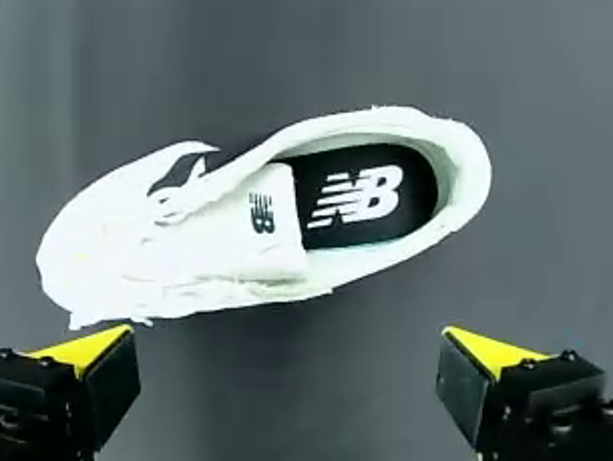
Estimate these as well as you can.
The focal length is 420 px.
Seen from the wrist camera, is moving the black insole at pixel 360,194 toward the white tongue at pixel 244,238 a move to the right or to the left?

left

If the shoe at pixel 199,228 stays put, which way does the black insole at pixel 360,194 go to reach it, right or left?

left

Estimate the width of the shoe at pixel 199,228: is it above 40 mm? (Y/N)

Y

